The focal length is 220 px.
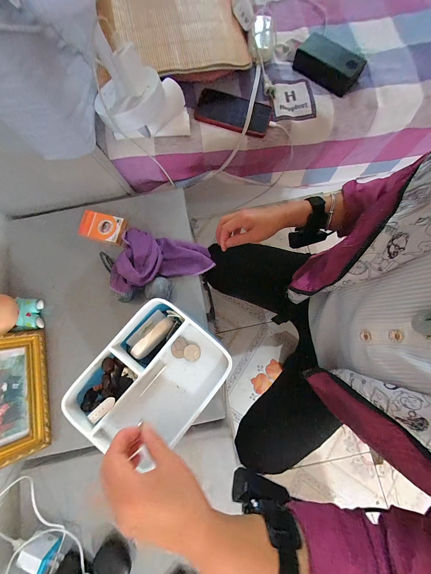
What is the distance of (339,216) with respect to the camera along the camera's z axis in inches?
15.84

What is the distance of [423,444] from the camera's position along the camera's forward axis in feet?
0.63

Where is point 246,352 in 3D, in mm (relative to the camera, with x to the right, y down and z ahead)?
(120, 249, 844)

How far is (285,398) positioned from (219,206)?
671 mm

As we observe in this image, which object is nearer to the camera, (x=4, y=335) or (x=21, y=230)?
(x=4, y=335)

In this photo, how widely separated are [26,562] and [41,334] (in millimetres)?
341

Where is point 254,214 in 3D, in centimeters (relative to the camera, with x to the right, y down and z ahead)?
(7.3, -13.7, 41.6)

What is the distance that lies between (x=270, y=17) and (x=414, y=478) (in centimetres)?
88.5

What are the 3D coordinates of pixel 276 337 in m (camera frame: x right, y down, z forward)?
(0.233, 0.192, 0.840)

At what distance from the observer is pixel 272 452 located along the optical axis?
51.0cm

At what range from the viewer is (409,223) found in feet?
0.69

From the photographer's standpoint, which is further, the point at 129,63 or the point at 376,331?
the point at 129,63

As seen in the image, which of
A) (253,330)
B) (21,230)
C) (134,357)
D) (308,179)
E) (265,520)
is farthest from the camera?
(253,330)

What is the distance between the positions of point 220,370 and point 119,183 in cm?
43.6

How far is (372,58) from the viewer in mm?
484

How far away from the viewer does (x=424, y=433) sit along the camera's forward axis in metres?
0.19

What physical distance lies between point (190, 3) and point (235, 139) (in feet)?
1.06

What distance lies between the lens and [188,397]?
12.36 inches

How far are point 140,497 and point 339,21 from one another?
980mm

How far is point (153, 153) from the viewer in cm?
48.4

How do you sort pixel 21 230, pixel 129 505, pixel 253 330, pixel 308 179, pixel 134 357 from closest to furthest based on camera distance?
pixel 129 505, pixel 134 357, pixel 21 230, pixel 308 179, pixel 253 330

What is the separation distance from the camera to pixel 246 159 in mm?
537
